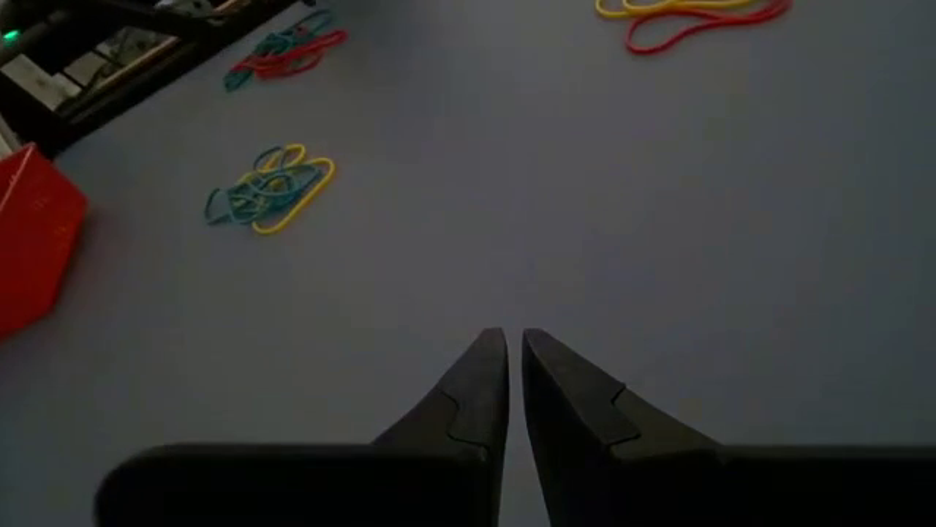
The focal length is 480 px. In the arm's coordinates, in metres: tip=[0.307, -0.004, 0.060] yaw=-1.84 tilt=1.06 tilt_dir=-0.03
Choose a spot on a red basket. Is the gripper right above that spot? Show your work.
Red basket: pixel (44, 205)
Where the gripper would land: (586, 440)
Offset right in the image ≈ -0.385 m
Offset up in the image ≈ 0.210 m
Image right, in the arm's axes = (cos(yaw), sin(yaw)) = (cos(-1.84), sin(-1.84)) = (-0.266, -0.964)
Image up, in the arm's axes = (-sin(yaw), cos(yaw)) = (0.964, -0.266)
Move = offset right × image right + offset up × image up = -0.385 × (-0.266, -0.964) + 0.210 × (0.964, -0.266) = (0.305, 0.315) m
Target = tip + move = (0.307, -0.004) + (0.305, 0.315) = (0.612, 0.311) m
Distance to move = √(0.305² + 0.315²) = 0.438 m
Lined up (within 0.02 m)? 0.438 ≥ 0.02, so no
